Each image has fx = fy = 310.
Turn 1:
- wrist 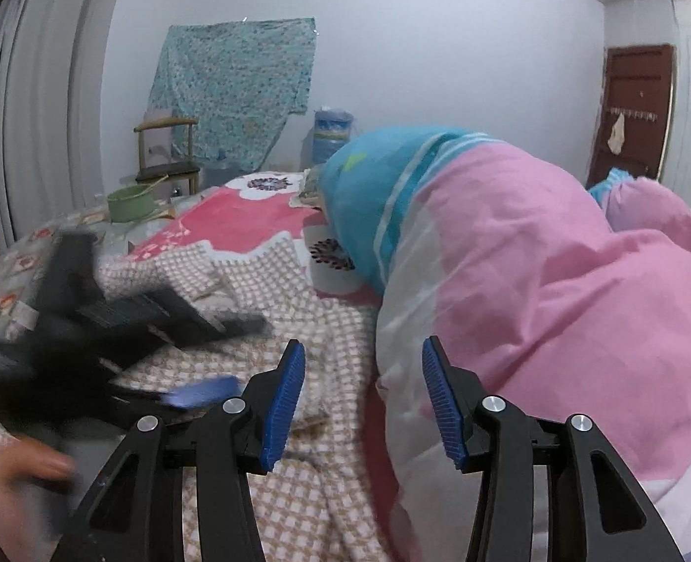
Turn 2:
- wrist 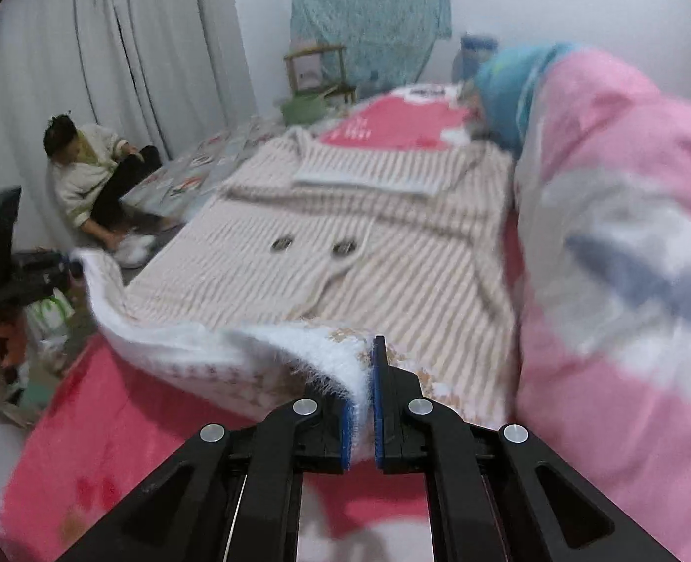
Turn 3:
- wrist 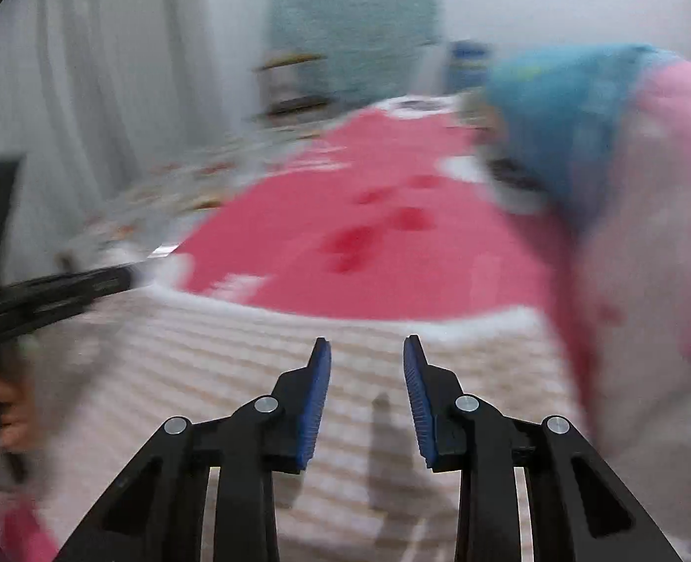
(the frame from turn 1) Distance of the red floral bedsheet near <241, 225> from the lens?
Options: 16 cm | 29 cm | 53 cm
53 cm
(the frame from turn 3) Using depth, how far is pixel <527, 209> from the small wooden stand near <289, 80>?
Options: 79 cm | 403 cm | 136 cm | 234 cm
234 cm
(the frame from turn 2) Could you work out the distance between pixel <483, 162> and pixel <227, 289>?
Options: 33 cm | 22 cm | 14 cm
33 cm
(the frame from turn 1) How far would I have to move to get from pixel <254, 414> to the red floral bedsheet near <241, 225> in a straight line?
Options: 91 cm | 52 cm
52 cm
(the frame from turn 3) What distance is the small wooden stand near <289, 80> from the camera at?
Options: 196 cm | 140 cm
196 cm
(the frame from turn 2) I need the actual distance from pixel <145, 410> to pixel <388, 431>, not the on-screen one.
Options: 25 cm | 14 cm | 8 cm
25 cm
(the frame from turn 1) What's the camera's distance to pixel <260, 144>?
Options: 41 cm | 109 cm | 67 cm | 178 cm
178 cm
